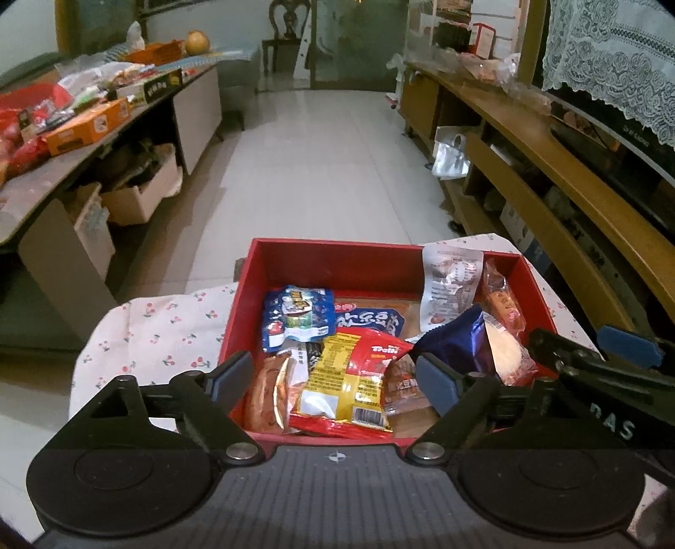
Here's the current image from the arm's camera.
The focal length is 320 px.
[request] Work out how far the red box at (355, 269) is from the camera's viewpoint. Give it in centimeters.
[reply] 31.8 centimeters.
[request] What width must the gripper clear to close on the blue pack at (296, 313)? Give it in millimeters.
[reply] 69 millimeters.
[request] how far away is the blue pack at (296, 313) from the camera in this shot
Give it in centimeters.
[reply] 28.8 centimeters.
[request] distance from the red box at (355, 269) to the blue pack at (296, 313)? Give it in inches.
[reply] 3.0 inches.
